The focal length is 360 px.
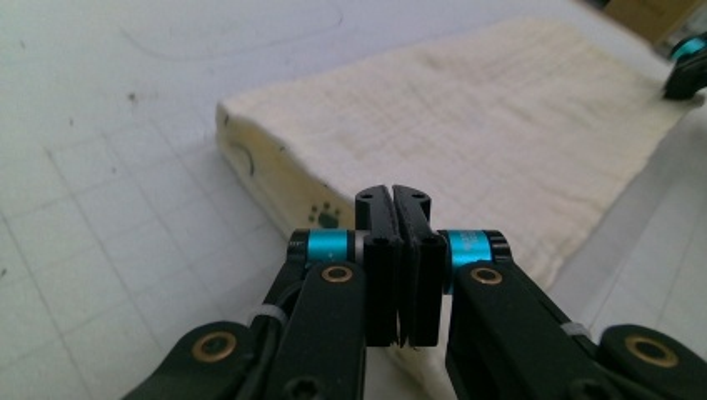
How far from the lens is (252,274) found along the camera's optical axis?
13.4 cm

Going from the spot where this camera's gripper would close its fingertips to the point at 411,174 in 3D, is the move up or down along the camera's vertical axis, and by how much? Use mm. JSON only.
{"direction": "up", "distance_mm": 20}

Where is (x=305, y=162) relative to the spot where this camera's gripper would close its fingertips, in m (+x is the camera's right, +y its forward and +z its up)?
(-0.027, 0.017, 0.021)

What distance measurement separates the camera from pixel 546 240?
176 mm

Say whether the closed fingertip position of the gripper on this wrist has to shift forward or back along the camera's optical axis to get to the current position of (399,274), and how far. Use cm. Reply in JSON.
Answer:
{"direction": "back", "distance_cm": 3.1}

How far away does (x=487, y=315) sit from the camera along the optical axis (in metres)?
0.061

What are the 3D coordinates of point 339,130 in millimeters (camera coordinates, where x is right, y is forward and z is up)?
(-7, 181, 35)

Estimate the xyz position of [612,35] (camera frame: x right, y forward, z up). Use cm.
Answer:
(29.1, 40.3, 18.4)

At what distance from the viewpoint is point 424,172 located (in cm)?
18.1

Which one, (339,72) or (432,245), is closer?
(432,245)

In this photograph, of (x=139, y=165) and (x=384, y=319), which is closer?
(x=384, y=319)

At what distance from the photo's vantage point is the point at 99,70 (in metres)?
0.171

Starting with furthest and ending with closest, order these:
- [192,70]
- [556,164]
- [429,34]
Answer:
[429,34], [556,164], [192,70]

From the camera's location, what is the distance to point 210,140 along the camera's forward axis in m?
0.165

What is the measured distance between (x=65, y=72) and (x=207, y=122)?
2.65 inches

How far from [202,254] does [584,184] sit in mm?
205

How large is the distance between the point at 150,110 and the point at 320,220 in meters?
0.103

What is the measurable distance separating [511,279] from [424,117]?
5.95 inches

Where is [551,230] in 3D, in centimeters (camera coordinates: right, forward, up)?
(9.9, 18.0, -1.5)

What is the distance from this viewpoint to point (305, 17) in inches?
9.82

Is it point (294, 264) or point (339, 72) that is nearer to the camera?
point (294, 264)

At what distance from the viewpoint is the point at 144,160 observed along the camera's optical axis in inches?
5.88

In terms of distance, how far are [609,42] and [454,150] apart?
0.327m

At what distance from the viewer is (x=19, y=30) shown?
0.172 metres

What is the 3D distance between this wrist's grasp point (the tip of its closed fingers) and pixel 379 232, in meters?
0.031

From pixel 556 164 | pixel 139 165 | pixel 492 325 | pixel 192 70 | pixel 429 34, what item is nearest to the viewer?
pixel 492 325

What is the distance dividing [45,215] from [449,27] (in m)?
0.297
